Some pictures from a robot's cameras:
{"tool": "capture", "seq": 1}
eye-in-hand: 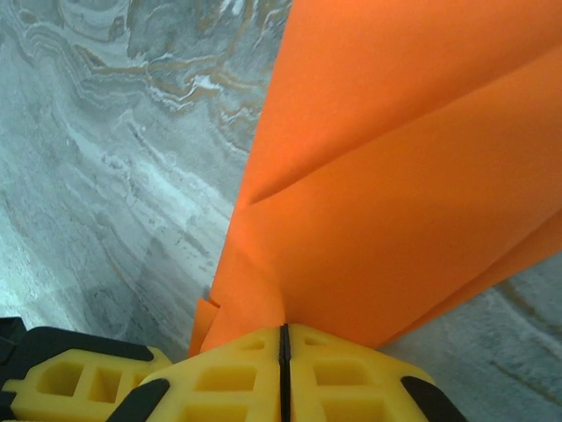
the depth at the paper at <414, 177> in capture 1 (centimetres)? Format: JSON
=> {"estimate_cm": 7}
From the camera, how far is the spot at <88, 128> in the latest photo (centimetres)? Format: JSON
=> {"estimate_cm": 14}
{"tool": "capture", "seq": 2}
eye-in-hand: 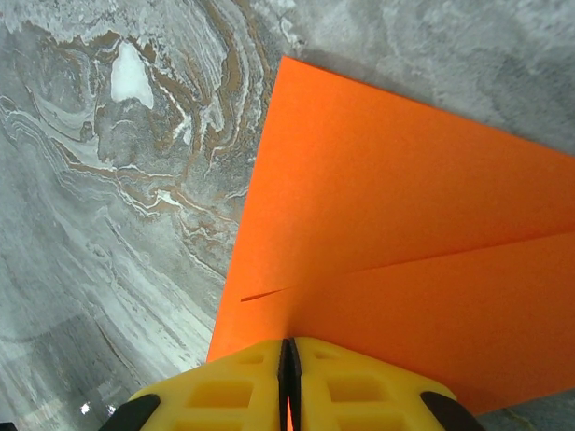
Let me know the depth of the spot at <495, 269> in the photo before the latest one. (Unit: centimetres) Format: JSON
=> {"estimate_cm": 6}
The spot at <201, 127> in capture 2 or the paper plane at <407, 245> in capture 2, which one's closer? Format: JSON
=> {"estimate": "paper plane at <407, 245> in capture 2"}
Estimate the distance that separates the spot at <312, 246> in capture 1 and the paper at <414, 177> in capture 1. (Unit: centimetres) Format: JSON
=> {"estimate_cm": 3}
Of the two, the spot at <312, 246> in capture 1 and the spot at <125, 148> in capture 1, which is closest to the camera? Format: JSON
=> {"estimate": "spot at <312, 246> in capture 1"}
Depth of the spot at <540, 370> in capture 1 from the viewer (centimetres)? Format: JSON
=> {"estimate_cm": 6}
